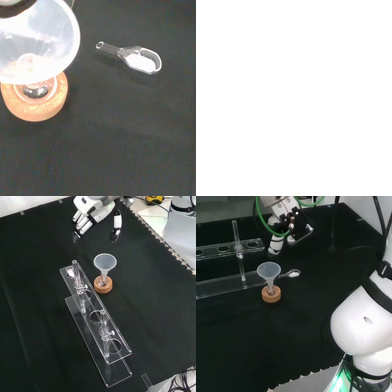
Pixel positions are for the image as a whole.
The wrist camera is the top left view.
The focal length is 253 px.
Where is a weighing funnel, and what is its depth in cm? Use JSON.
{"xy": [137, 59], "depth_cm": 40.0}
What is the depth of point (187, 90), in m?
0.420
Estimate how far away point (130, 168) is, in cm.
34.6
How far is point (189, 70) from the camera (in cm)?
43.5
